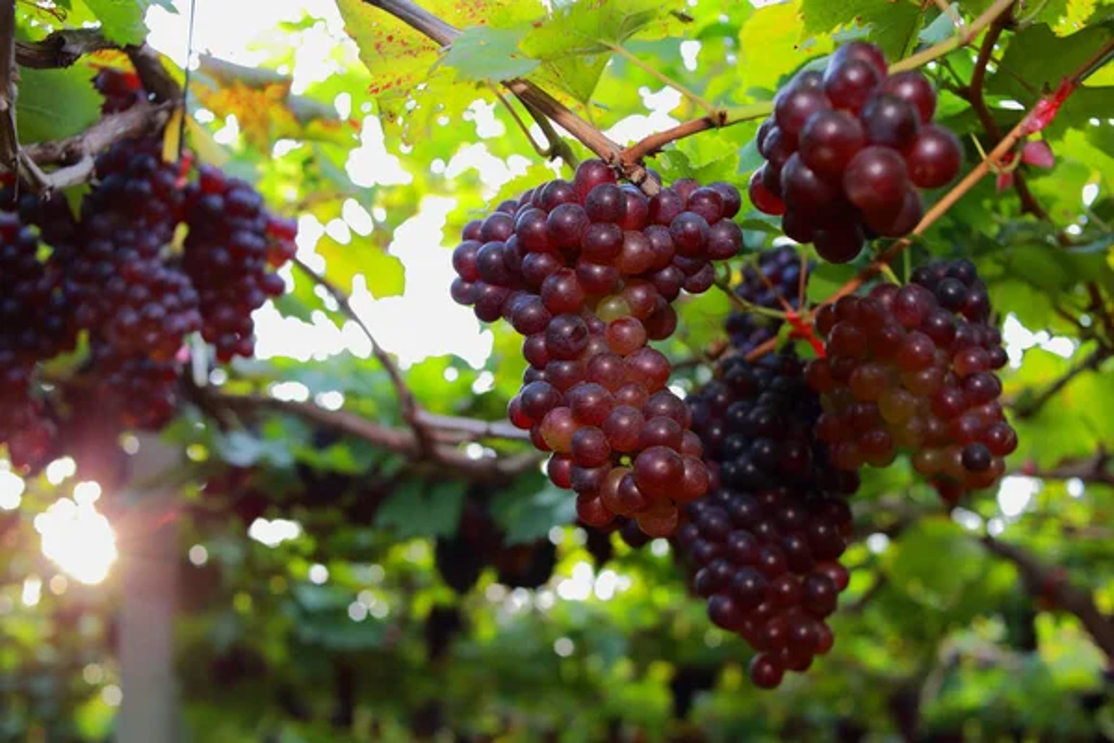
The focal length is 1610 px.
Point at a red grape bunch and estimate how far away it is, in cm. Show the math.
Location: (600, 327)
Opposite edges: (582, 164), (622, 513)
Apparent size = sqrt((622 - 582)**2 + (513 - 164)**2) = 351 px
Physical size ~ 14.5 cm
Distance from the camera = focal length * physical size / apparent size = 1610 * 14.5 / 351 = 66.5 cm
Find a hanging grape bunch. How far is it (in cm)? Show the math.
Location: (767, 509)
Opposite edges: (771, 253), (778, 680)
Apparent size = sqrt((778 - 771)**2 + (680 - 253)**2) = 427 px
Physical size ~ 23.2 cm
Distance from the camera = focal length * physical size / apparent size = 1610 * 23.2 / 427 = 87.5 cm
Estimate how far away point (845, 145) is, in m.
0.586
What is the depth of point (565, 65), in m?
0.703
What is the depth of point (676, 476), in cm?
63.5
